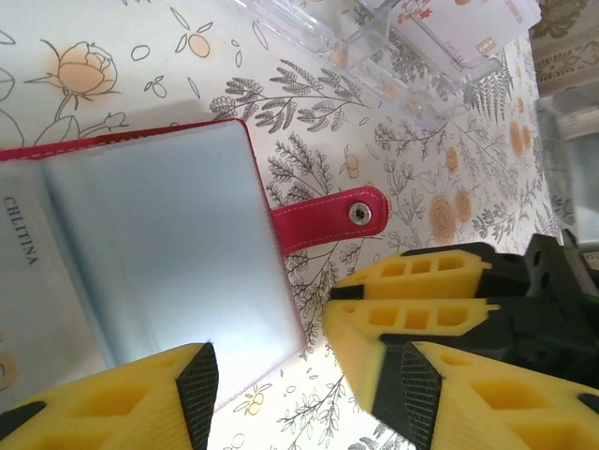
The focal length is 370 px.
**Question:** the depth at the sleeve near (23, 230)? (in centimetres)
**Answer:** 9.4

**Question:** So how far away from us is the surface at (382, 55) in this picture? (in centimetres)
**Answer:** 23.8

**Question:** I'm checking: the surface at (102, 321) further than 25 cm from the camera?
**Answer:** no

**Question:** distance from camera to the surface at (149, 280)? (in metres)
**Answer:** 0.115

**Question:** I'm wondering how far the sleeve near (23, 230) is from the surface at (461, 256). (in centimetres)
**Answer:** 15.1

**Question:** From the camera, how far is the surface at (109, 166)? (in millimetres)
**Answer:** 110

